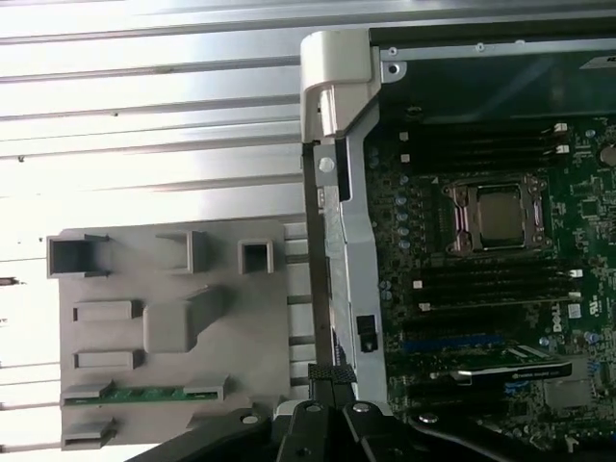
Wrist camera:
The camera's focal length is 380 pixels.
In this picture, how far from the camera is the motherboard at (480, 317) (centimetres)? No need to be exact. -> 36 cm
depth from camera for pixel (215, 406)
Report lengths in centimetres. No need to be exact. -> 36 cm
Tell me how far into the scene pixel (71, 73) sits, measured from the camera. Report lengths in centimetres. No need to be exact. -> 38 cm
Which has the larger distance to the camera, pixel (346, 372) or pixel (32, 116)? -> pixel (32, 116)
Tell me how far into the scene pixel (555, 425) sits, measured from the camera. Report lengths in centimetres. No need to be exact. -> 36 cm
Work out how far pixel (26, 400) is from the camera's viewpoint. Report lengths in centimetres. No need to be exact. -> 36 cm
